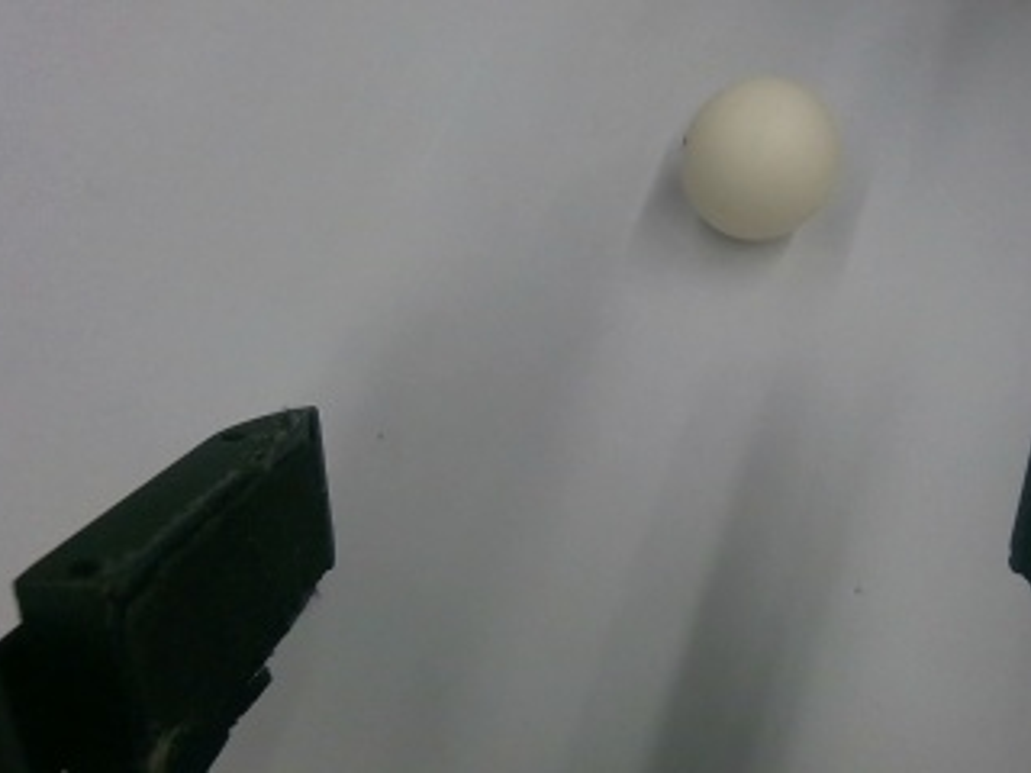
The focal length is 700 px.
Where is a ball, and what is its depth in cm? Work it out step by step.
Position in the image: (758, 159)
Opposite edges: (758, 78), (758, 239)
Apparent size = 239 − 78 = 161 px
Actual size ≈ 3.9 cm
Depth = focal length × actual size ÷ apparent size = 700 × 3.9 ÷ 161 = 17.0 cm
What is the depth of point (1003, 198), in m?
0.20
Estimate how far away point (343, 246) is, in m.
0.22
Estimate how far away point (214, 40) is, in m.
0.26
